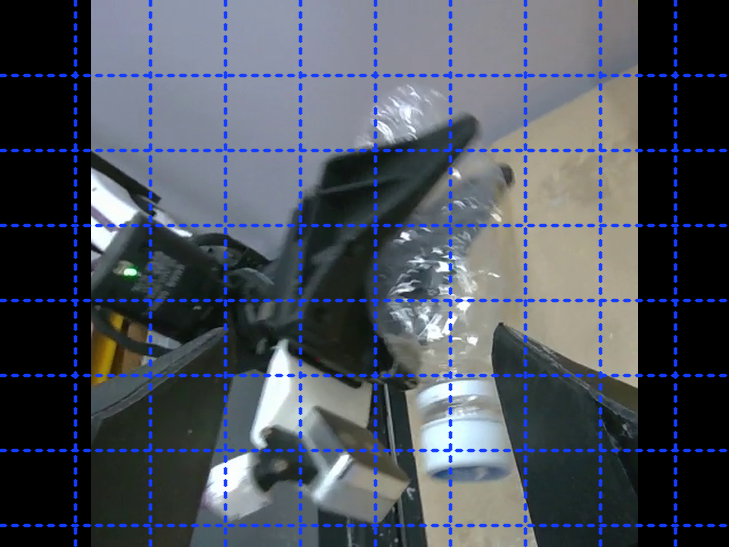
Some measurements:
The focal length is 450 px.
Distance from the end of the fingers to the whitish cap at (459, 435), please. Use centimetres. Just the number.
4.4
